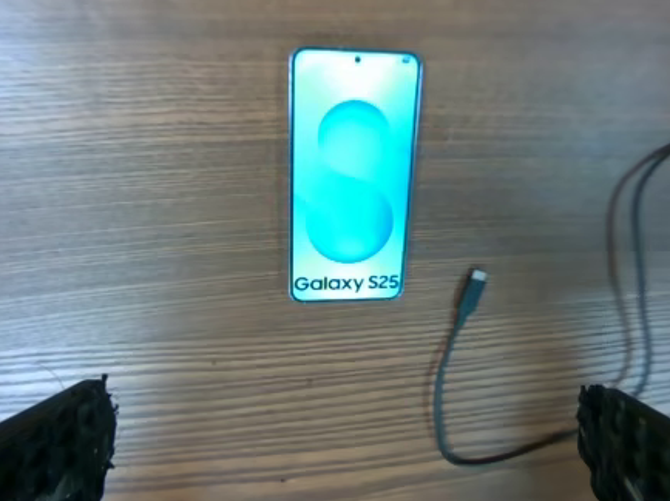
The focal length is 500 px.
Please tell me how long the phone is. Answer: ~0.144 m.
Does the phone stretch wider than 0.1 m? Answer: No.
Depth of the phone from the viewer? Answer: ~0.269 m.
